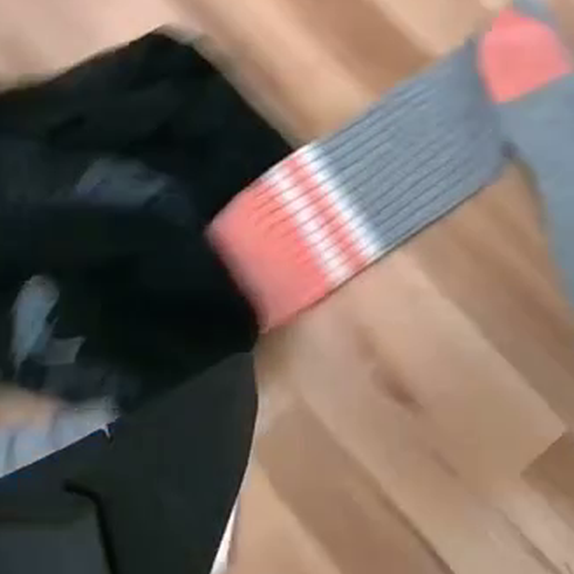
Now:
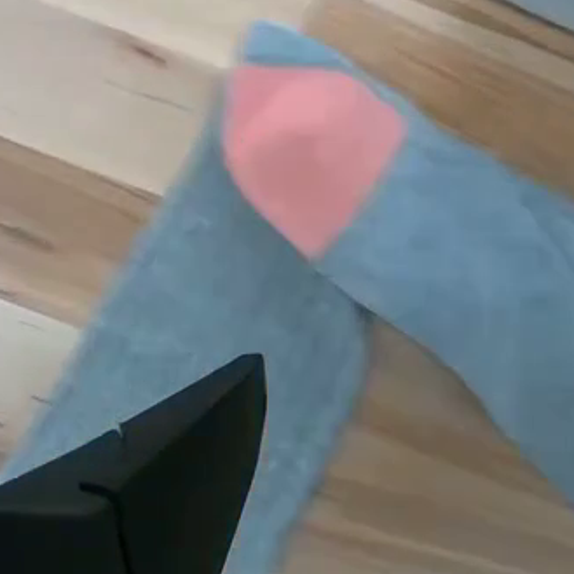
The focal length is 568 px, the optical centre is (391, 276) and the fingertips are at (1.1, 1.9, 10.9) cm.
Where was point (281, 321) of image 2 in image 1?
[467, 130]
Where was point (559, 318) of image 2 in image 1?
out of view
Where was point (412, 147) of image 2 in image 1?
[571, 79]
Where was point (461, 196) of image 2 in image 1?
out of view
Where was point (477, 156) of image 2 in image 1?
out of view
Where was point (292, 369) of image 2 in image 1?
[459, 157]
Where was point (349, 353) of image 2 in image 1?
[490, 162]
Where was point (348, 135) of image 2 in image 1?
[540, 56]
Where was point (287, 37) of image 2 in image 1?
[535, 6]
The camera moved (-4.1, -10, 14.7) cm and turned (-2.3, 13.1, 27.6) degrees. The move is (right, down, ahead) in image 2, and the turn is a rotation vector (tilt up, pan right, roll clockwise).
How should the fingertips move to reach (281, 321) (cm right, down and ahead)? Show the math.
Match in image 1: (467, 130)
Lens distortion: small
With the camera's turn undone = (467, 130) rotated by (2.3, -13.1, -27.6) degrees = (258, 117)
Parallax in y = 117 − 321 = -204 px
Pixels from centre = 117 − 276 = -159 px
Depth = (focal length × move down − pixels from centre × move ahead) ÷ parallax = (568 × (-10) − (-159) × 14.7) ÷ (-204) = (-5680 − (-2337.3)) ÷ (-204) = -3342.7 ÷ (-204) = 16.4 cm
Right of the camera = (x − centre x) × depth ÷ focal length = (281 − 391) × 16.4 ÷ 568 = -3.2 cm
Down from the camera = (y − centre y) × depth ÷ focal length = (321 − 276) × 16.4 ÷ 568 = 1.3 cm
From the fingertips = (right, down, depth) − fingertips = (-3.2, 1.3, 16.4) − (1.1, 1.9, 10.9) = (-4.3, -0.6, 5.5) cm
Would closing now pinch that exact spot? no
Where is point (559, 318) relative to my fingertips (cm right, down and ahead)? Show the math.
Match in image 1: out of view, so can't triangulate
Depth ≈ 17.3 cm
Right of the camera = (x − centre x) × depth ÷ focal length = (559 − 391) × 17.3 ÷ 568 = 5.1 cm
Down from the camera = (y − centre y) × depth ÷ focal length = (318 − 276) × 17.3 ÷ 568 = 1.3 cm
From the fingertips = (right, down, depth) − fingertips = (5.1, 1.3, 17.3) − (1.1, 1.9, 10.9) = (4.0, -0.6, 6.4) cm
Would closing now pinch that exact spot? no
